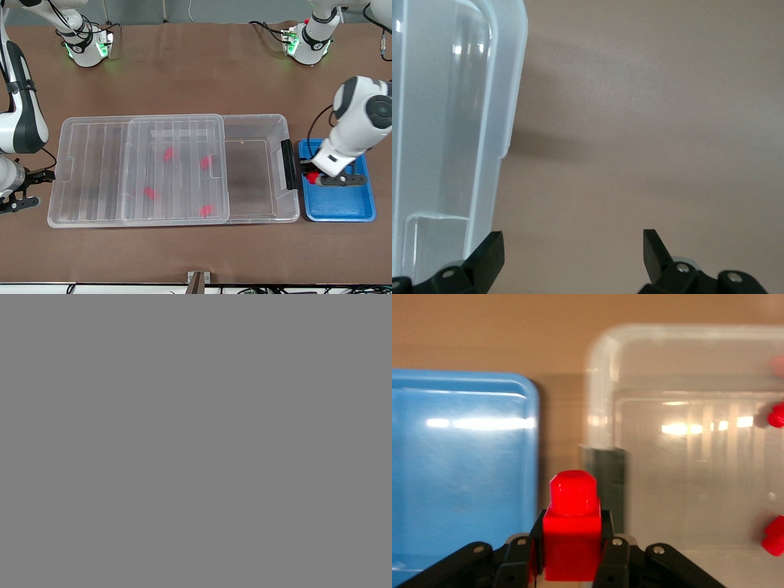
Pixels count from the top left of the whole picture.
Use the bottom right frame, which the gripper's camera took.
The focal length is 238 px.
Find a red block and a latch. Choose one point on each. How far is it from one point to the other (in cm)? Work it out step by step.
Red block: at (572, 530), depth: about 13.0 cm
Latch: at (607, 477), depth: about 19.8 cm
Gap in the image plane: about 3.1 cm
Depth gap = 19.8 - 13.0 = 6.8 cm
Straight-line distance = sqrt(gap in the image plane^2 + depth gap^2) = sqrt(3.1^2 + 6.8^2) = 7.5 cm
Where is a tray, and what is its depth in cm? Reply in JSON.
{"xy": [453, 477], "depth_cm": 36.5}
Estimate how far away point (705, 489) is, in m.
0.372
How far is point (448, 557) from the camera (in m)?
0.105
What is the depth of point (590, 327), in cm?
35.7
